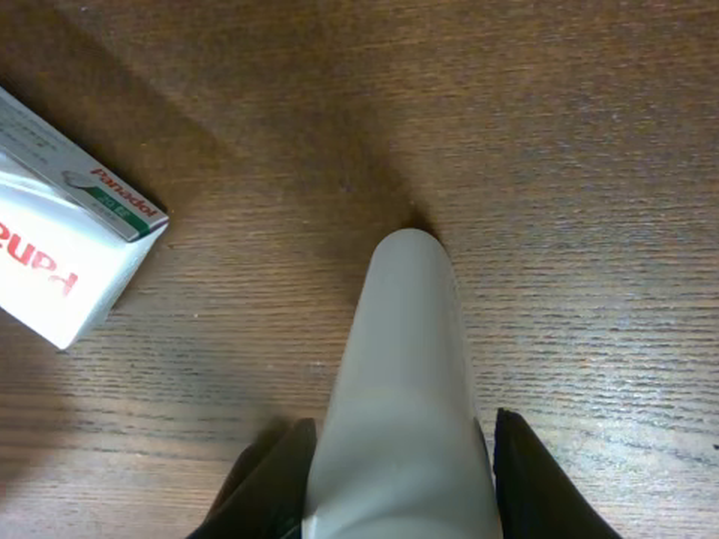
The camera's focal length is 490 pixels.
Given point (526, 141) and point (95, 466), return the one closer to the camera. Format: JSON
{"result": "point (526, 141)"}
distance from camera to point (396, 175)? (in centimetres) Format: JSON
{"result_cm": 14.9}
What distance is point (441, 44) from the camera at? (in centimetres) Format: JSON
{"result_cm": 13.3}
Does point (451, 195) fall at a range of less than 20 cm from the camera? Format: JSON
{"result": true}
From this vantage point, how far off is point (459, 86)? (in centimetres) Format: JSON
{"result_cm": 13.6}
How far is point (483, 135) from where the picture was taken? (in centimetres) Format: JSON
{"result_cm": 14.0}
